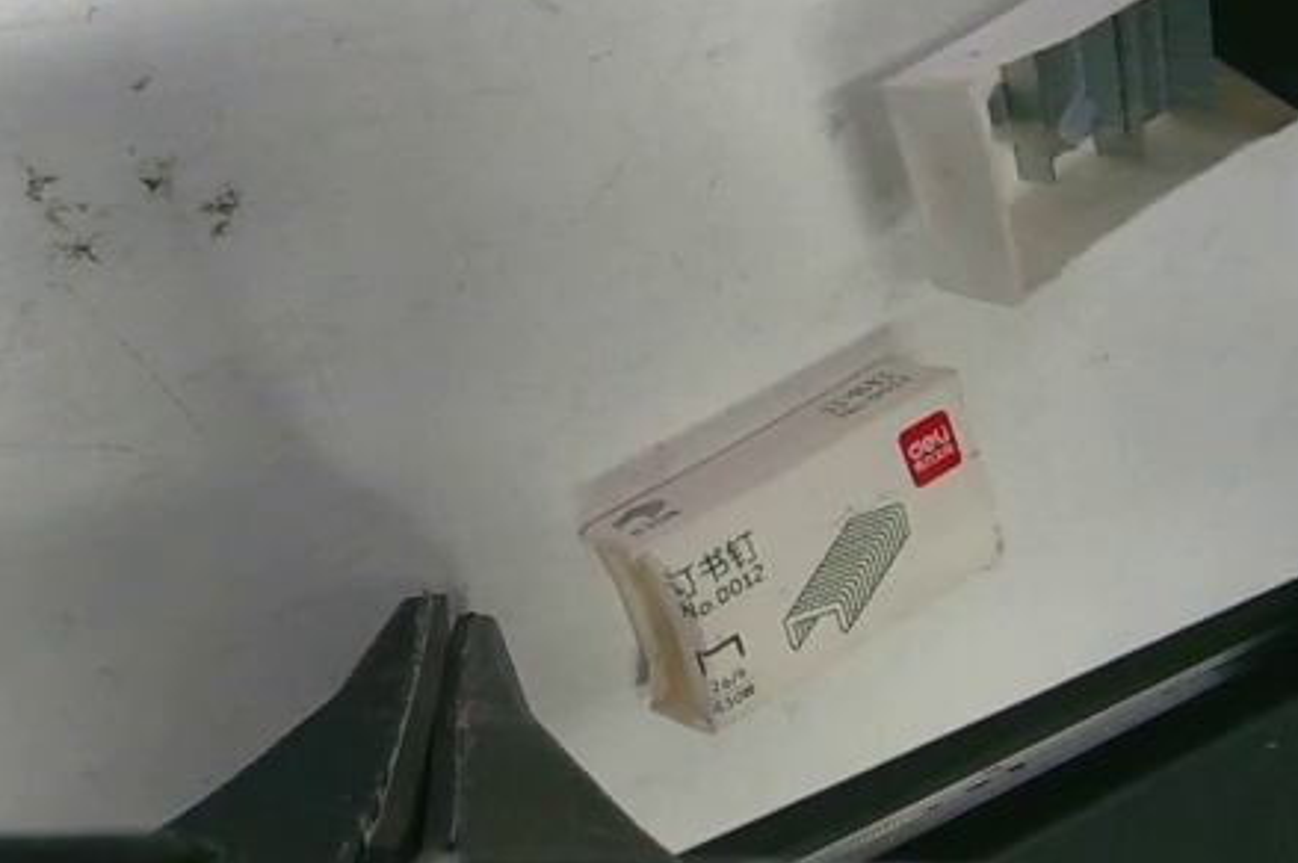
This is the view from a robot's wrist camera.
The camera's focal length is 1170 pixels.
Measured from the camera, the black base rail at <1204, 755> is 23.6cm away.
The span of the printed staple box sleeve at <787, 542> along its longest direction is 5.3cm.
A grasp on the printed staple box sleeve at <787, 542> requires a jaw opening of about 3.2cm.
The distance of the black base rail at <1204, 755> from the printed staple box sleeve at <787, 542> is about 14.5cm.
